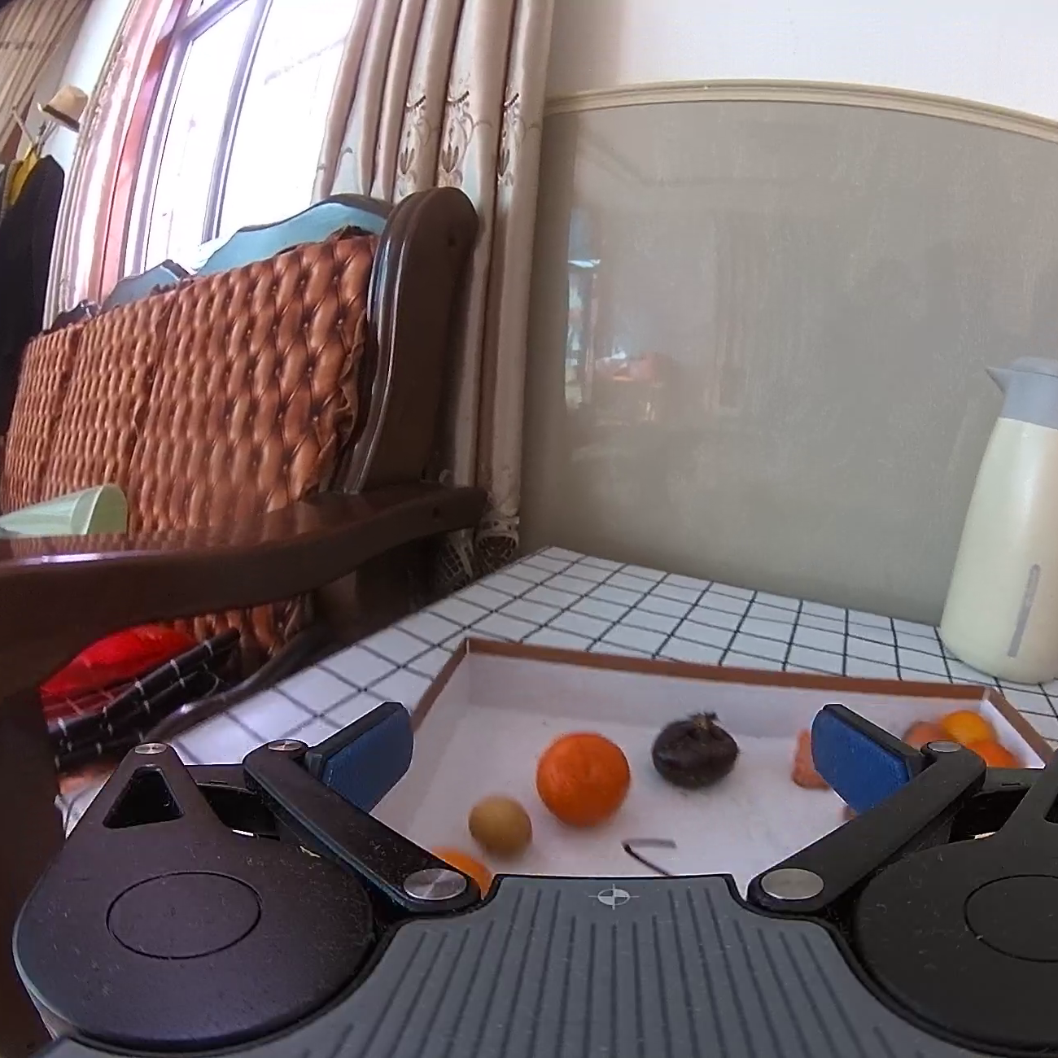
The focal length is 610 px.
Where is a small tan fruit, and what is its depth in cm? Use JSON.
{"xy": [499, 824], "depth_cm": 23.9}
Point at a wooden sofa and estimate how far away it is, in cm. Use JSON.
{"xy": [233, 391], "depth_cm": 60.4}
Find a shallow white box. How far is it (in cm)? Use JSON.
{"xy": [485, 680], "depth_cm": 34.5}
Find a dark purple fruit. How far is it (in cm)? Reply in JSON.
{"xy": [694, 749], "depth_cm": 29.5}
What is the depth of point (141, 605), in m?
0.289
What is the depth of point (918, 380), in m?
0.541
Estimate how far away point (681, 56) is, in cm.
54.6
